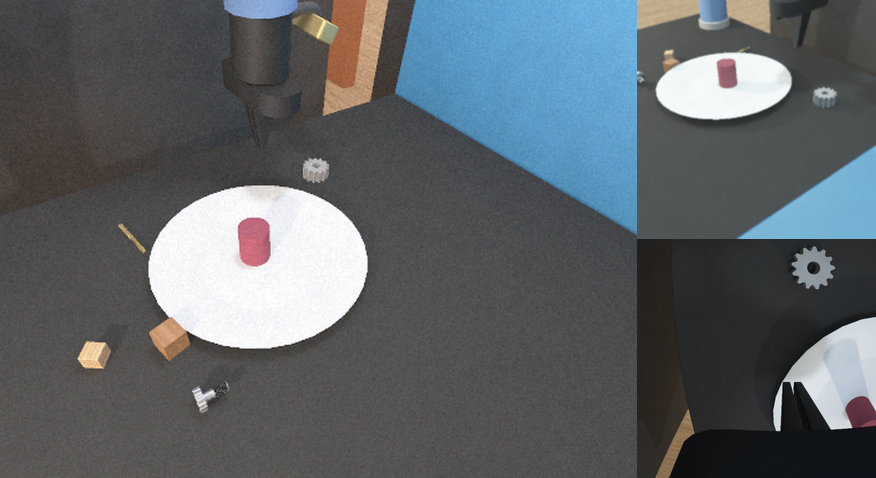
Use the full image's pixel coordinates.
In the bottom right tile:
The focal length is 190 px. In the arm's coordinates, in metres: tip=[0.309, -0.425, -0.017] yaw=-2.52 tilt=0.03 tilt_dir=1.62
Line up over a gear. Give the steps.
Gear: pixel (820, 270)
Going straight down, the gripper lands at: (786, 347)
Gap right in the picture: about 0.026 m
Gap up in the picture: about 0.088 m
Picture right, in the arm's axes = (cos(yaw), sin(yaw)) = (cos(-2.52), sin(-2.52)) = (-0.813, -0.582)
Picture up, in the arm's axes = (-sin(yaw), cos(yaw)) = (0.582, -0.813)
Move = gap right * picture right + gap up * picture up = 0.026 * (-0.813, -0.582) + 0.088 * (0.582, -0.813) = (0.030, -0.087) m
Target = tip + move = (0.309, -0.425) + (0.030, -0.087) = (0.339, -0.512) m
Length of the move = sqrt(0.030^2 + (-0.087)^2) = 0.092 m
Lined up already (within 0.02 m)? 0.092 >= 0.02, so no
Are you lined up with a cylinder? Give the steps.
Cylinder: pixel (862, 413)
Going straight down, the gripper lands at: (786, 347)
Gap right in the picture: about 0.100 m
Gap up in the picture: about -0.069 m
Picture right, in the arm's axes = (cos(yaw), sin(yaw)) = (cos(-2.52), sin(-2.52)) = (-0.813, -0.582)
Picture up, in the arm's axes = (-sin(yaw), cos(yaw)) = (0.582, -0.813)
Move = gap right * picture right + gap up * picture up = 0.100 * (-0.813, -0.582) + (-0.069) * (0.582, -0.813) = (-0.121, -0.002) m
Target = tip + move = (0.309, -0.425) + (-0.121, -0.002) = (0.188, -0.427) m
Length of the move = sqrt((-0.121)^2 + (-0.002)^2) = 0.121 m
Lined up (within 0.02 m)? 0.121 >= 0.02, so no
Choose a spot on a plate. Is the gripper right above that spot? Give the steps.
Plate: pixel (869, 371)
Going straight down, the gripper lands at: (786, 347)
Gap right in the picture: about 0.111 m
Gap up in the picture: about -0.027 m
Picture right, in the arm's axes = (cos(yaw), sin(yaw)) = (cos(-2.52), sin(-2.52)) = (-0.813, -0.582)
Picture up, in the arm's axes = (-sin(yaw), cos(yaw)) = (0.582, -0.813)
Move = gap right * picture right + gap up * picture up = 0.111 * (-0.813, -0.582) + (-0.027) * (0.582, -0.813) = (-0.106, -0.043) m
Target = tip + move = (0.309, -0.425) + (-0.106, -0.043) = (0.203, -0.468) m
Length of the move = sqrt((-0.106)^2 + (-0.043)^2) = 0.114 m
Lined up (within 0.02 m)? 0.114 >= 0.02, so no
